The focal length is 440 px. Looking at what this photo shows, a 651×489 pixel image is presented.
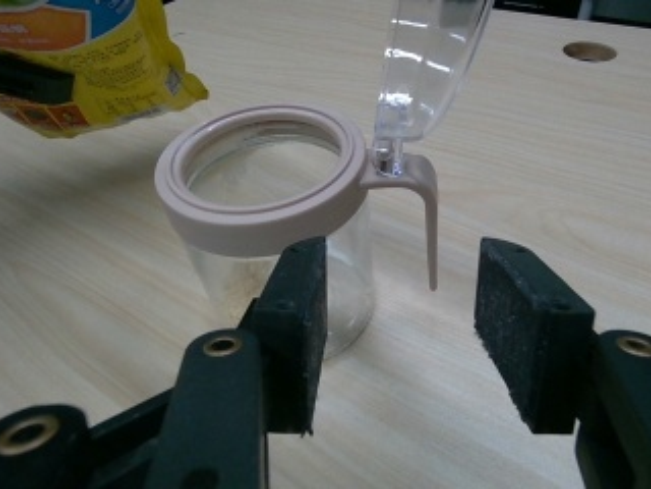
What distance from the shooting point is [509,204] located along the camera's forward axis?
268 millimetres

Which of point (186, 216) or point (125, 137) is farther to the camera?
point (125, 137)

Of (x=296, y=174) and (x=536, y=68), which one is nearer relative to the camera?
(x=296, y=174)

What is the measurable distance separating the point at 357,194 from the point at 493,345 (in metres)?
0.083

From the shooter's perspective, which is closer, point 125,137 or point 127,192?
point 127,192

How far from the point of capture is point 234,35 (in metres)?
0.526

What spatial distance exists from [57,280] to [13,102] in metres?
0.105

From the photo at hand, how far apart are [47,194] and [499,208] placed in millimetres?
313

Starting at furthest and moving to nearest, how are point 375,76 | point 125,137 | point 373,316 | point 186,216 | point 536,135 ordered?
point 375,76 > point 125,137 > point 536,135 > point 373,316 > point 186,216

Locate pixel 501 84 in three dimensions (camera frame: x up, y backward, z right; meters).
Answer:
(0.142, -0.379, 0.157)

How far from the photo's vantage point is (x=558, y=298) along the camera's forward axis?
0.232 ft

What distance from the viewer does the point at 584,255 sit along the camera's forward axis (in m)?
0.233

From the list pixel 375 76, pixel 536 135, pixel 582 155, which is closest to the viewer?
pixel 582 155

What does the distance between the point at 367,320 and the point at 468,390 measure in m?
0.057

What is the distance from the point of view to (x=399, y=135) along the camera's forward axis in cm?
14.7

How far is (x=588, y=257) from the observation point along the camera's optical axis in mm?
231

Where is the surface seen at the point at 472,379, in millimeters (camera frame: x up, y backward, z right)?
(-60, -192, 66)

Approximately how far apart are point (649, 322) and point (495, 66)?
0.293 m

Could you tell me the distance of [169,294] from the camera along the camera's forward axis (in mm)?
250

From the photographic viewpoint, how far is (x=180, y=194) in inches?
6.13

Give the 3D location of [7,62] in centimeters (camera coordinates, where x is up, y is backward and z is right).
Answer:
(9.5, -24.6, -16.5)

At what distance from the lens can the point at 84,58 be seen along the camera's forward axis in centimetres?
24.6

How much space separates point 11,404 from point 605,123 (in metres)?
0.408
